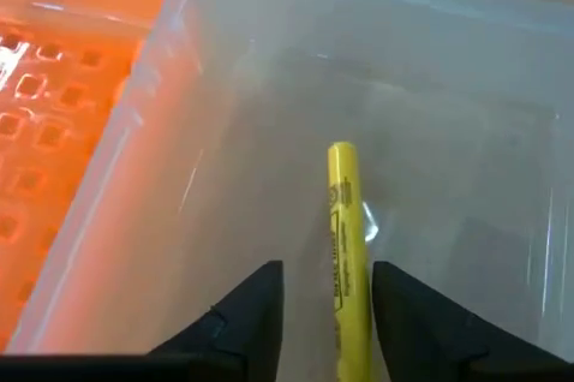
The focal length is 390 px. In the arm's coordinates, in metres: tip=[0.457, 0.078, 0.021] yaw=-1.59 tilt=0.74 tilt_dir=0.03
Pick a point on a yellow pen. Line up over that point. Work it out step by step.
Yellow pen: pixel (346, 255)
Spot straight below the gripper: (334, 282)
Gap right in the picture ≈ 0.003 m
Gap up in the picture ≈ 0.007 m
Picture right, in the arm's axes = (cos(yaw), sin(yaw)) = (cos(-1.59), sin(-1.59)) = (-0.019, -1.000)
Picture up, in the arm's axes = (-sin(yaw), cos(yaw)) = (1.000, -0.019)
Move = gap right × picture right + gap up × picture up = 0.003 × (-0.019, -1.000) + 0.007 × (1.000, -0.019) = (0.007, -0.003) m
New position = tip + move = (0.457, 0.078) + (0.007, -0.003) = (0.464, 0.075) m
Length of the move = √(0.007² + (-0.003)²) = 0.008 m
Lined up before moving (within 0.02 m)? 0.008 < 0.02, so yes
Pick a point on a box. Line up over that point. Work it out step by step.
Box: pixel (476, 138)
Spot straight below the gripper: (334, 282)
Gap right in the picture ≈ 0.052 m
Gap up in the picture ≈ 0.053 m
Picture right, in the arm's axes = (cos(yaw), sin(yaw)) = (cos(-1.59), sin(-1.59)) = (-0.019, -1.000)
Picture up, in the arm's axes = (-sin(yaw), cos(yaw)) = (1.000, -0.019)
Move = gap right × picture right + gap up × picture up = 0.052 × (-0.019, -1.000) + 0.053 × (1.000, -0.019) = (0.052, -0.053) m
New position = tip + move = (0.457, 0.078) + (0.052, -0.053) = (0.509, 0.025) m
Length of the move = √(0.052² + (-0.053)²) = 0.074 m
Lined up before moving (within 0.02 m)? 0.074 ≥ 0.02, so no
